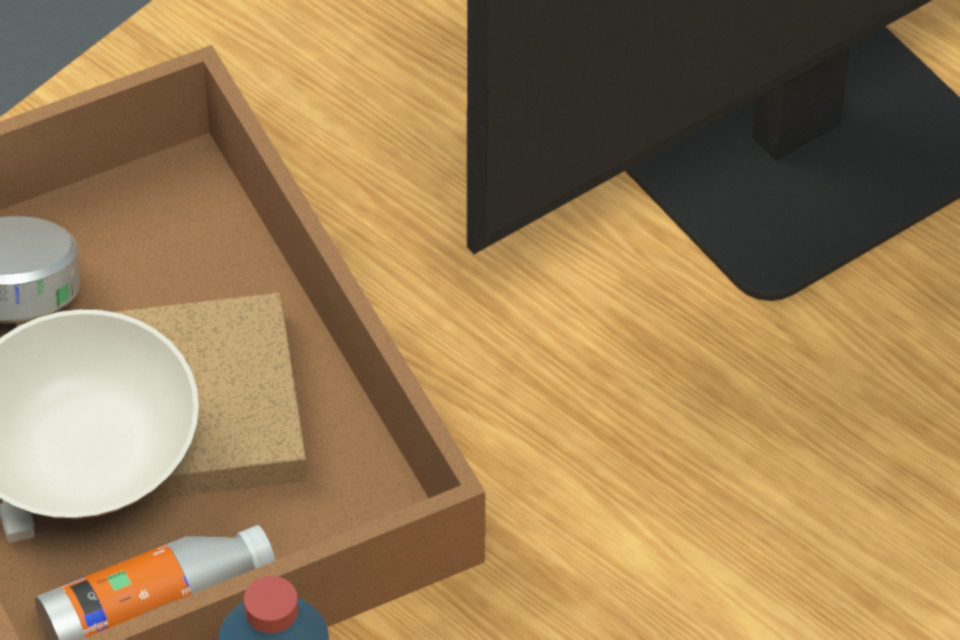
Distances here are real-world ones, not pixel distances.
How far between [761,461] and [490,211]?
236 mm

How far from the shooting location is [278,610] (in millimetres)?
2104

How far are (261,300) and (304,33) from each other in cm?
25.6

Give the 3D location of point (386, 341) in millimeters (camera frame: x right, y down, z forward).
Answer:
(-58, 13, 2305)

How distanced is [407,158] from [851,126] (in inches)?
11.70

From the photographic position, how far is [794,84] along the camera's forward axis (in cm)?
242.8

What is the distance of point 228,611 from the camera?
2.20 metres

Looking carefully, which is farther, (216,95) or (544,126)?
(216,95)

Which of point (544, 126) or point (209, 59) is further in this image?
point (209, 59)

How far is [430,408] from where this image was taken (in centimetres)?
227.4

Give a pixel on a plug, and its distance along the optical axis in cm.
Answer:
[16,522], 229.6 cm

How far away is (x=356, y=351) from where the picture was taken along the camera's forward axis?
7.721 ft

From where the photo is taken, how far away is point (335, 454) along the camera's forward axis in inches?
92.17

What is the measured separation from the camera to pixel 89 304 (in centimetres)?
241.3

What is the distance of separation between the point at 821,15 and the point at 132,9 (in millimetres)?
1256

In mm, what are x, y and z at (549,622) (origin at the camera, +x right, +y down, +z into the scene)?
(42, 183, 2269)

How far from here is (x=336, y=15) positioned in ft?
8.44

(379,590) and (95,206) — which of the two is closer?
(379,590)
